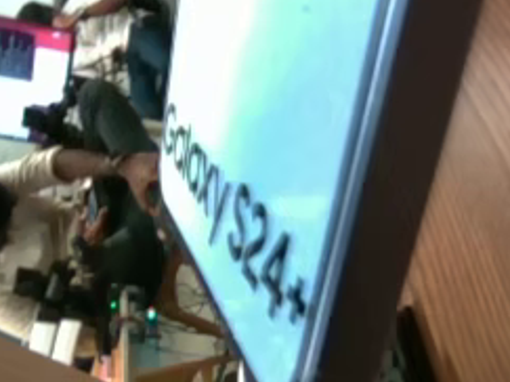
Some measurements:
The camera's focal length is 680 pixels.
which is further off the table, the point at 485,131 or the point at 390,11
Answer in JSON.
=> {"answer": "point at 390,11"}
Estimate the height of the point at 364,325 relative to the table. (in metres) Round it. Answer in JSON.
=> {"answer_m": 0.24}
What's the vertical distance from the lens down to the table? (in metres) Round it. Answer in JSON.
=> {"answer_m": 0.27}
